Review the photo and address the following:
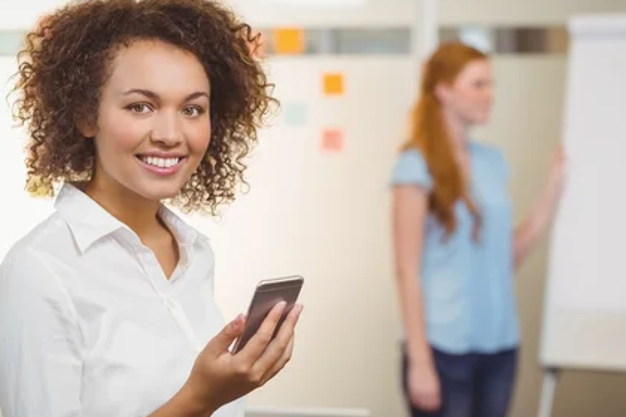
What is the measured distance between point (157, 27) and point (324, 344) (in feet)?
9.45

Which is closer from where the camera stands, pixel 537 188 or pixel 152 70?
pixel 152 70

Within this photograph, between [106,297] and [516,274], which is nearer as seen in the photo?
[106,297]

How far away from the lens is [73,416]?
1.24 m

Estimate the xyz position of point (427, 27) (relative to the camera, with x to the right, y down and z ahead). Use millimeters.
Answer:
(372, -591, 4278)

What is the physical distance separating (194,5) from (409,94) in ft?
9.35

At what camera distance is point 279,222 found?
4.05 metres

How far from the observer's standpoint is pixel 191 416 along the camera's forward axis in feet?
4.03

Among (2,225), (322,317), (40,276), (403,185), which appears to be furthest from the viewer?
(322,317)

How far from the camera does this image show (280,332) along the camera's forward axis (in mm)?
1266

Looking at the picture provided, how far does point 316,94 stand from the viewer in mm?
4134

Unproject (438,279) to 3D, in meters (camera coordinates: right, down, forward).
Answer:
(0.33, 0.18, 3.38)

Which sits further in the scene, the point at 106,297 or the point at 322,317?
the point at 322,317

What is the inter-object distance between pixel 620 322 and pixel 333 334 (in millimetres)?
923

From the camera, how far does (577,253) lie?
391cm

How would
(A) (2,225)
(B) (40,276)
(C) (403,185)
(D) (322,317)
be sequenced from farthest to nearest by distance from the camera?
(D) (322,317) → (C) (403,185) → (A) (2,225) → (B) (40,276)

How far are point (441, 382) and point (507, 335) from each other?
21cm

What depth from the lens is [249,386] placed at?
1253 mm

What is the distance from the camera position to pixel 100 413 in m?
1.29

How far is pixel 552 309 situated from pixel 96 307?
110 inches

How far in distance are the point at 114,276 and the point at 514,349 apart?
7.14 feet

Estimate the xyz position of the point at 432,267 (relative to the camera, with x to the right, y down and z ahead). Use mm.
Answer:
(311, 153, 3393)

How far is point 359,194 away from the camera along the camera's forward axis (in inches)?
166
